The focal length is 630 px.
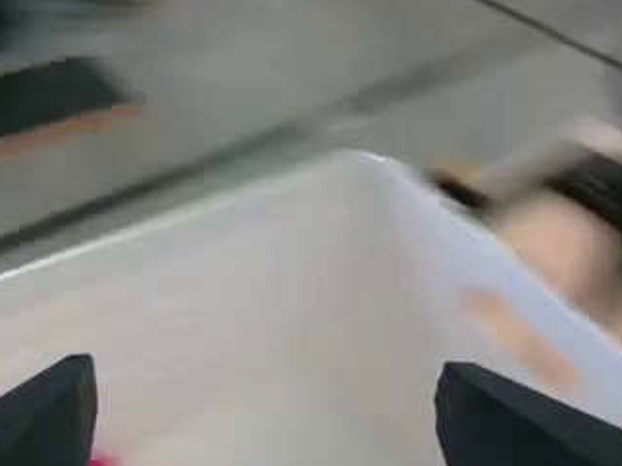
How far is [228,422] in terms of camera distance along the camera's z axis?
0.475m

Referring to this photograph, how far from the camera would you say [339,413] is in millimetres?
507

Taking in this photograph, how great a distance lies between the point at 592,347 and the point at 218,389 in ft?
0.817

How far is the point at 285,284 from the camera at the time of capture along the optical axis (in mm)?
441

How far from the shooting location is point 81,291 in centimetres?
34.4

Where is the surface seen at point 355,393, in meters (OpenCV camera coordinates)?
(0.034, 0.133, 0.519)

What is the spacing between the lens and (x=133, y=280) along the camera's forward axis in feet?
1.189

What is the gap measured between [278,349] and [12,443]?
0.415 meters

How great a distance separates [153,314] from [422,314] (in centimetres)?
18.7

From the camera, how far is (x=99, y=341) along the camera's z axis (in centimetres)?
37.0

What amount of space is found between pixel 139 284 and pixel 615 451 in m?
0.322

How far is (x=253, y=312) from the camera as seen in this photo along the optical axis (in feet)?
1.437

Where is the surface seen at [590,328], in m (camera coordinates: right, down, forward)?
(0.146, 0.052, 0.357)

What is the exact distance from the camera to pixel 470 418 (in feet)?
0.320

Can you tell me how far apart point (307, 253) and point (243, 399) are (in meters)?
0.136

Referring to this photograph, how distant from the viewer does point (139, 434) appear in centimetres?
43.7

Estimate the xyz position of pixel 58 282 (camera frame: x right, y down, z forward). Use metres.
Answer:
(-0.142, 0.027, 0.332)

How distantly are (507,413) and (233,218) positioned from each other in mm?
305
